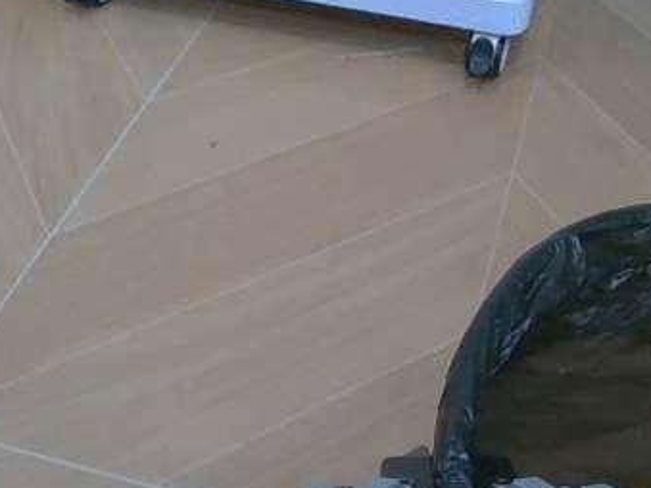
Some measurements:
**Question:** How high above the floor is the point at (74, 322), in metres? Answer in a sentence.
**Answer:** Measured up from the floor, the point at (74, 322) is at 0.000 m.

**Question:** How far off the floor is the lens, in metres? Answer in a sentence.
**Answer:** The lens's height over the floor is 0.534 m.

